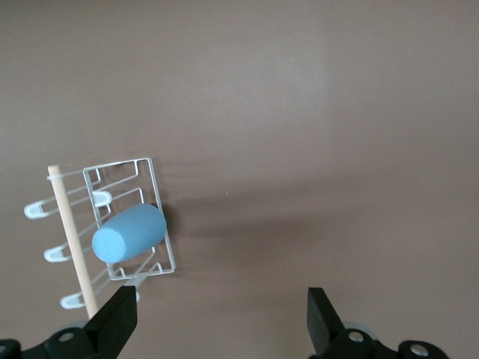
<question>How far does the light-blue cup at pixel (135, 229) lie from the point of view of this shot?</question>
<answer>43 cm</answer>
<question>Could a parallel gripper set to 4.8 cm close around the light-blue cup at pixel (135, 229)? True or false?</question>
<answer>false</answer>
